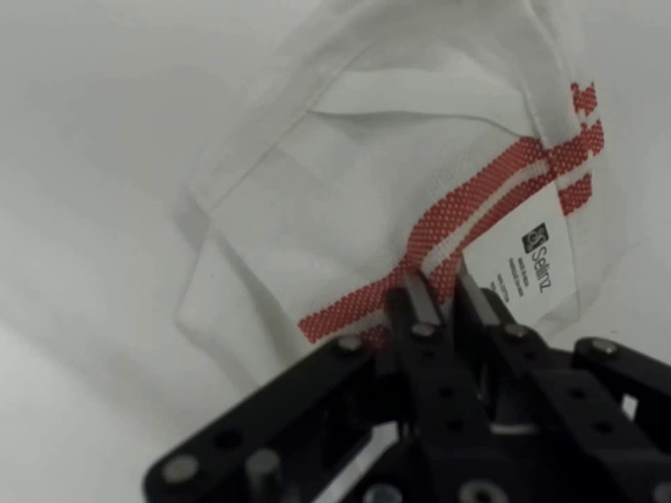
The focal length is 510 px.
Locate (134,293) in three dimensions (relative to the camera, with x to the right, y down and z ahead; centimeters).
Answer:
(-8.7, 1.8, 22.4)

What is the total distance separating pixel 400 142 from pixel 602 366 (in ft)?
0.31

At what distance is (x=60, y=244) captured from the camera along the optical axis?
0.708 feet

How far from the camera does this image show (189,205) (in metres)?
0.22

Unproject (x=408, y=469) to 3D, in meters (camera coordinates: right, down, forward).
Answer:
(0.012, 0.037, 0.087)

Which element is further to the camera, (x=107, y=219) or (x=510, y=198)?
(x=107, y=219)

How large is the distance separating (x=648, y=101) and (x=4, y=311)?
292 mm

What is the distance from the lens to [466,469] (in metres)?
0.08

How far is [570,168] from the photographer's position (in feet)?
0.60

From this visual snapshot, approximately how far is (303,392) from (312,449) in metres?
0.01

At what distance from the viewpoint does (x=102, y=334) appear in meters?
0.23

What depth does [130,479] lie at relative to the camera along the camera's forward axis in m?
0.25

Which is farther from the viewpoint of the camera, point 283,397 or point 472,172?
point 472,172

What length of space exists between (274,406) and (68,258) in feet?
0.52

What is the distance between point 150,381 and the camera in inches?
9.28

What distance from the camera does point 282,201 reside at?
18.2 centimetres

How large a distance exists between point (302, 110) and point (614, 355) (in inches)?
4.70

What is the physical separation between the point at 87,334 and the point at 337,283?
0.12 metres

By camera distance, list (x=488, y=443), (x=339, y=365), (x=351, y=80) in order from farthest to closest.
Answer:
(x=351, y=80) → (x=339, y=365) → (x=488, y=443)

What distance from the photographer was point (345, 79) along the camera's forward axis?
0.562 feet

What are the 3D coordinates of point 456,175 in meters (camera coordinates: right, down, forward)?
(0.041, -0.025, 0.171)

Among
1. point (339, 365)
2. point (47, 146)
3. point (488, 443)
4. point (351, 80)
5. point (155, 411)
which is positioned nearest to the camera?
point (488, 443)

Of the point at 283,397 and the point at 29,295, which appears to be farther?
the point at 29,295
